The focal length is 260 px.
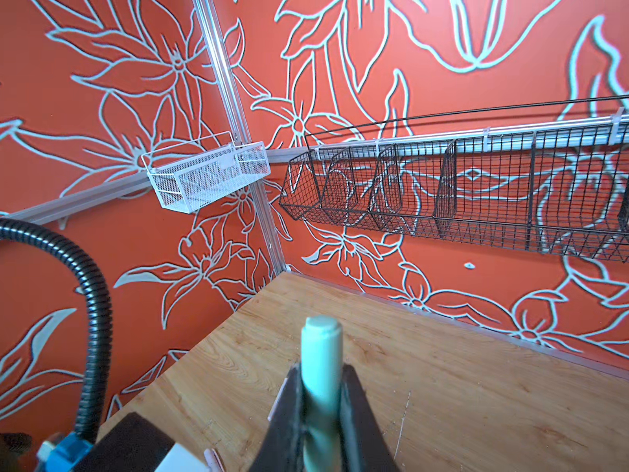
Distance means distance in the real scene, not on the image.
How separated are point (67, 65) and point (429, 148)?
0.710 m

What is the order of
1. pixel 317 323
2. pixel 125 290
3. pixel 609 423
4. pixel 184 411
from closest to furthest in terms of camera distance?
pixel 317 323 → pixel 609 423 → pixel 184 411 → pixel 125 290

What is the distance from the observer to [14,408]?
52.6cm

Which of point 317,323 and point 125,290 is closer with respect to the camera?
point 317,323

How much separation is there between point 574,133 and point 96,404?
550 millimetres

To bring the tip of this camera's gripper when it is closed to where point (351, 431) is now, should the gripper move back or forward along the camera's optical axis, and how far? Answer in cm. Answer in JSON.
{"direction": "back", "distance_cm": 3.0}

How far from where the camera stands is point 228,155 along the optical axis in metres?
0.641

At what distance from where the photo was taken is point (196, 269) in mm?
770

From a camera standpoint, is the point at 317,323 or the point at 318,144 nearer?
the point at 317,323

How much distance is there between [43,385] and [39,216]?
1.045 feet

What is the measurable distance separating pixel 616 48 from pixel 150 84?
837 millimetres

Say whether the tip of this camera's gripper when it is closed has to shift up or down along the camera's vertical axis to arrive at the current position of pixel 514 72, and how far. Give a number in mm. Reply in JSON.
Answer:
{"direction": "up", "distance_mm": 278}

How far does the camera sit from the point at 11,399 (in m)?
0.521

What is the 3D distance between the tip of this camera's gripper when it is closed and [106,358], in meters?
0.108

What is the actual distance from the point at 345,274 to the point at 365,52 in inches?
21.45

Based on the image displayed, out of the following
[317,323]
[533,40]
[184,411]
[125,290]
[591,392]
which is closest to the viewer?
[317,323]

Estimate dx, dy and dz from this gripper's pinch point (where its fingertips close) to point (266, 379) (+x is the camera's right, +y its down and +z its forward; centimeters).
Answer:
(-10.6, 24.9, 50.3)

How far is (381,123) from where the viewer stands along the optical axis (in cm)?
50.1

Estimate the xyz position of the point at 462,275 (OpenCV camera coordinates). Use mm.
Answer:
(332, 81, 582)

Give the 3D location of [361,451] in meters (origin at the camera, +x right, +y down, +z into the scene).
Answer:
(0.011, 0.045, 0.060)

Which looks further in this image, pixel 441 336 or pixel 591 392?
pixel 441 336

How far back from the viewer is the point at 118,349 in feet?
2.119

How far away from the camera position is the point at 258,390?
578mm

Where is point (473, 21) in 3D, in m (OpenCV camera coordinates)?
(0.243, -0.306, 0.384)

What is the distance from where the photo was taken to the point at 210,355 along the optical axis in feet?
2.291

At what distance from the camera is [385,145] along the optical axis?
0.527 meters

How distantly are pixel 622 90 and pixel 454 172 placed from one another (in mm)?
214
